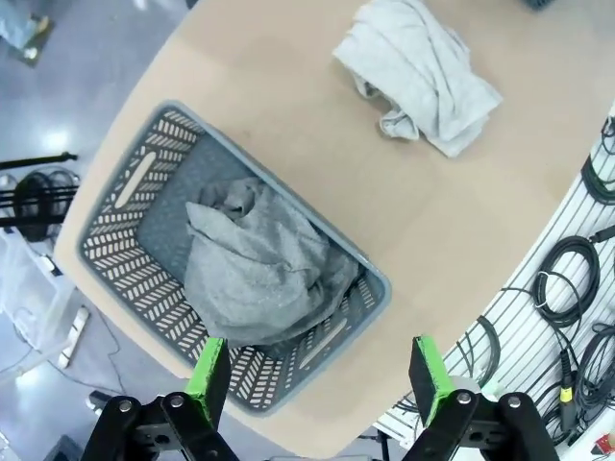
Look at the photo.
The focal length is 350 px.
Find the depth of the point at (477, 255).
431 millimeters
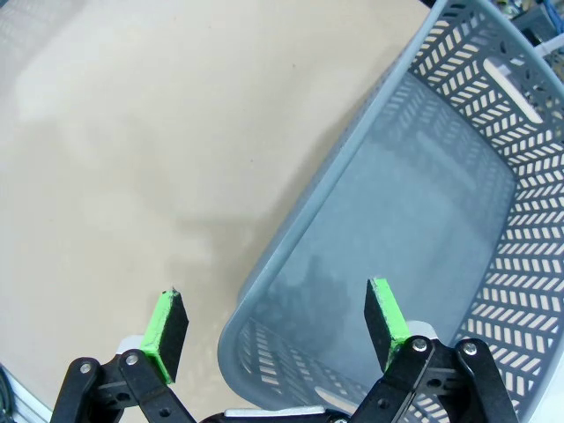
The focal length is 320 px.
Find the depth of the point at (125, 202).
234 millimeters
